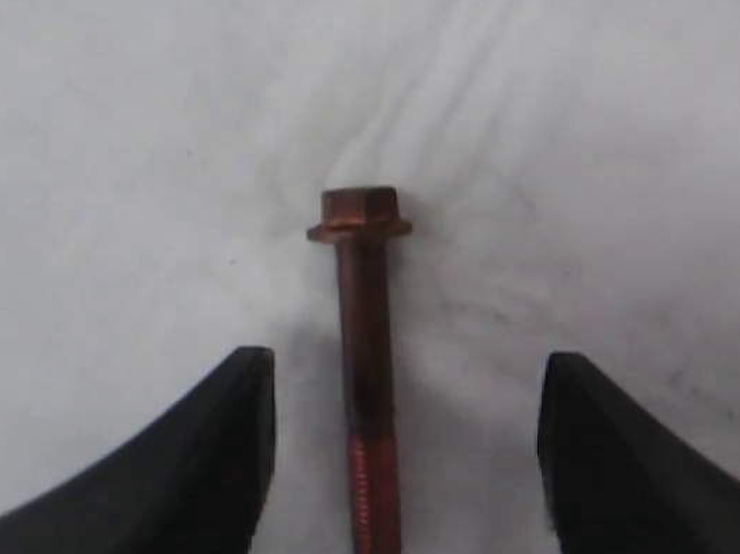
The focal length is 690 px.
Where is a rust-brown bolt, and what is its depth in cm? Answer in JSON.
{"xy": [369, 391], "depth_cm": 13.2}
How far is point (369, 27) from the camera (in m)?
0.142
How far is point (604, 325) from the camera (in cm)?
14.3
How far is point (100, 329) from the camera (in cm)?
14.1
